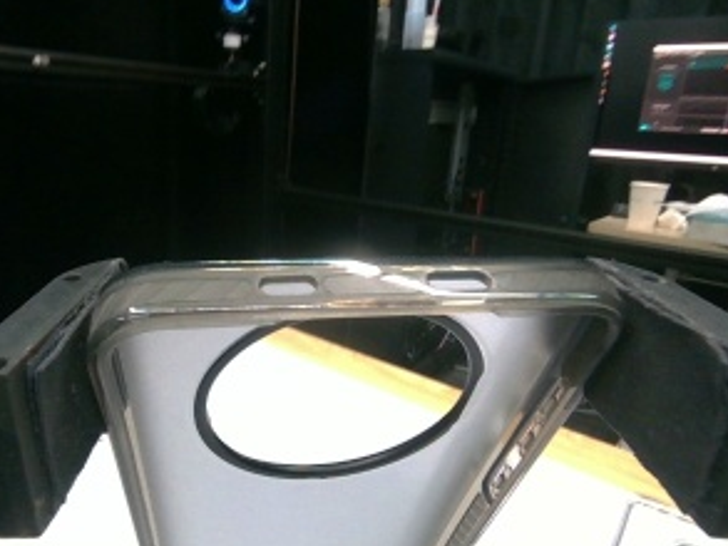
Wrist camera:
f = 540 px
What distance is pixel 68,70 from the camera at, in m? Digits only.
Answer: 1.109
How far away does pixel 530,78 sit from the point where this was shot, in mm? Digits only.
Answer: 1994
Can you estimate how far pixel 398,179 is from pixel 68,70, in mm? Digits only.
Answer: 985
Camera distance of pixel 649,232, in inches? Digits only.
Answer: 50.4
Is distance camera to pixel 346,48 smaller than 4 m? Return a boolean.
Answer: True
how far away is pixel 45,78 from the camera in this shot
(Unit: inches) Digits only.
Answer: 44.4
